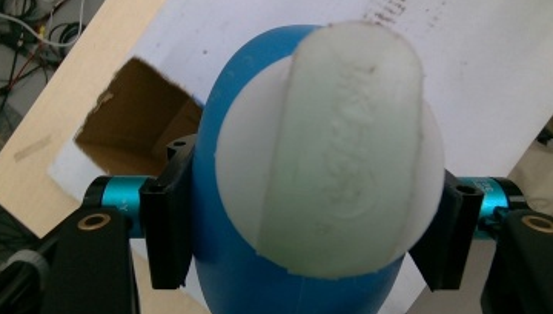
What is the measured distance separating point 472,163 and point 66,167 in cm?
55.0

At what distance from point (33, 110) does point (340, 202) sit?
57.9cm

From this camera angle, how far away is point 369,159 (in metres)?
0.061

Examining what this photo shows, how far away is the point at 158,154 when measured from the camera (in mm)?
455

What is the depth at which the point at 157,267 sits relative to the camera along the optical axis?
0.085 m

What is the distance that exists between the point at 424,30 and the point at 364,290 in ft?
1.419

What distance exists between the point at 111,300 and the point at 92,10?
1.407m

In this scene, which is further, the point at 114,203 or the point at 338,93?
the point at 114,203

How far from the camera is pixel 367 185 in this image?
0.062 meters

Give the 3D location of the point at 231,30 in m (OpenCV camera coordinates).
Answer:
(-0.062, -0.174, 0.453)

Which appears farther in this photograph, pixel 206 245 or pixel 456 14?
pixel 456 14

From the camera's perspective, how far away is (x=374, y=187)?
0.203 feet

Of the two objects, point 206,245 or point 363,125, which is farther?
point 206,245

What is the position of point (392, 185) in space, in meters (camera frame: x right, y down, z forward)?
(0.021, 0.005, 0.062)

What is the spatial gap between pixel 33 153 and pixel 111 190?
1.691 ft

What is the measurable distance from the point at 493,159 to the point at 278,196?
0.450m

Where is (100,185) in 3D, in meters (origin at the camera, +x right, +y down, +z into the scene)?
(-0.047, 0.008, 0.088)

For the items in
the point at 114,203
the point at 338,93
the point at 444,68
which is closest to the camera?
the point at 338,93

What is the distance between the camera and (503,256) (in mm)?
73

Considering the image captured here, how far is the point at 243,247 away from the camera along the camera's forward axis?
84 millimetres

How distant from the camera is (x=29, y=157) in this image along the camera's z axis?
48.8cm

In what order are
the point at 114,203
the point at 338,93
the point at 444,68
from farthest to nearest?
the point at 444,68
the point at 114,203
the point at 338,93

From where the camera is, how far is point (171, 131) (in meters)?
0.456
